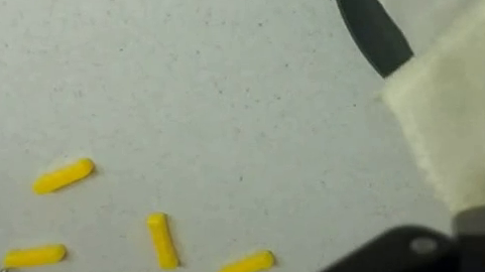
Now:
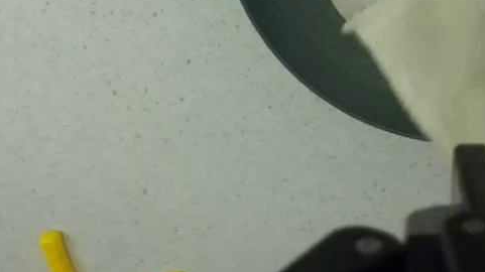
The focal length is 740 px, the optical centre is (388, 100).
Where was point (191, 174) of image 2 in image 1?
[282, 164]
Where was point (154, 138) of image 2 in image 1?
[253, 132]
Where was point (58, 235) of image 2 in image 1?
[163, 217]
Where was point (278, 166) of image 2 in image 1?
[360, 157]
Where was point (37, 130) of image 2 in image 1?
[151, 124]
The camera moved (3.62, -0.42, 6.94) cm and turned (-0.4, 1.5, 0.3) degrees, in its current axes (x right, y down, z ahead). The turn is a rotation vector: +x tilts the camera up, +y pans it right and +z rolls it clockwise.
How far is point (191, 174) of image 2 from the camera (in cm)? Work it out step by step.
Same point in image 1: (282, 164)
Lens distortion: small
With the camera's turn undone = (282, 164) rotated by (0.4, -1.5, -0.3) degrees = (263, 160)
Parallax in x = 263 - 191 = 72 px
Pixels from centre = 263 - 388 = -125 px
Depth = (focal length · move right - pixels from centre · move ahead) / parallax = (740 · 3.62 - (-125) · 6.94) / 72 = (2678.8 - (-867.5)) / 72 = 3546.3 / 72 = 49.3 cm
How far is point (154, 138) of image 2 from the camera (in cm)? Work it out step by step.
Same point in image 1: (253, 132)
Lens distortion: small
With the camera's turn undone = (253, 132) rotated by (0.4, -1.5, -0.3) degrees = (233, 128)
Parallax in x = 233 - 154 = 79 px
Pixels from centre = 233 - 388 = -155 px
Depth = (focal length · move right - pixels from centre · move ahead) / parallax = (740 · 3.62 - (-155) · 6.94) / 79 = (2678.8 - (-1075.7)) / 79 = 3754.5 / 79 = 47.5 cm
